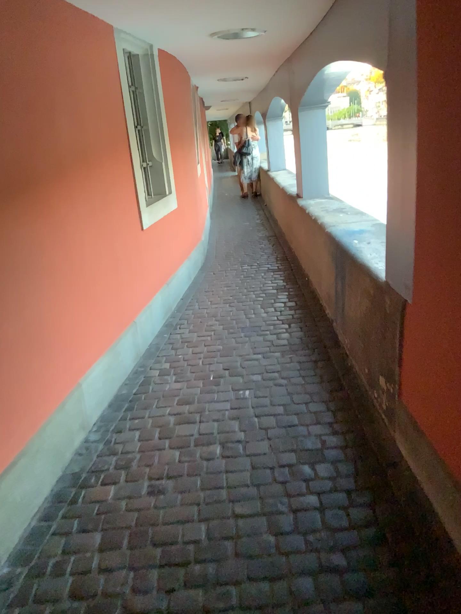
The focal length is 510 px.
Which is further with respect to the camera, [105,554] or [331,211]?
[331,211]

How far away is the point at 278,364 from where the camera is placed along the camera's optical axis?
3.00 m

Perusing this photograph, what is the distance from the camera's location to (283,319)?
368 centimetres

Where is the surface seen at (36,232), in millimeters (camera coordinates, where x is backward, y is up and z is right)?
(-2100, 278, -796)

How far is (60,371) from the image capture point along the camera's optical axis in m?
2.24

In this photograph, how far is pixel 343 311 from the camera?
9.98ft

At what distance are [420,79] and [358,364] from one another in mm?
1588

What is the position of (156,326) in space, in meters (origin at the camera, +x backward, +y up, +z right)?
(-3.71, -0.19, -0.53)

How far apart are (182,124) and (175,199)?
88 cm

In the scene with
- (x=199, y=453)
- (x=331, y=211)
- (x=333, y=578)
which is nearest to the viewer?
(x=333, y=578)

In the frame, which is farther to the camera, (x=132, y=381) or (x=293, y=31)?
(x=293, y=31)

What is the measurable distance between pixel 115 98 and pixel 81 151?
0.69 meters

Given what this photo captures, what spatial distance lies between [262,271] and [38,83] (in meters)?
2.97

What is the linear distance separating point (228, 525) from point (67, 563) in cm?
56

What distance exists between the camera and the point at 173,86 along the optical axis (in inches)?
174

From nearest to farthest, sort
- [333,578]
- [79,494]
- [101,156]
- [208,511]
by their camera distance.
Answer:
[333,578], [208,511], [79,494], [101,156]

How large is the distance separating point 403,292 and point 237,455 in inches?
38.3

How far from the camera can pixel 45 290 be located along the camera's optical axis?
2150 mm

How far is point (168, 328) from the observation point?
374 cm

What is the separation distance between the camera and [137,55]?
139 inches

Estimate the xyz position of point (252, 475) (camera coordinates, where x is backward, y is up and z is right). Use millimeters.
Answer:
(-2061, -706, 92)

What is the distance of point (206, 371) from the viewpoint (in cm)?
301

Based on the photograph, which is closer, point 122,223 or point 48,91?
point 48,91
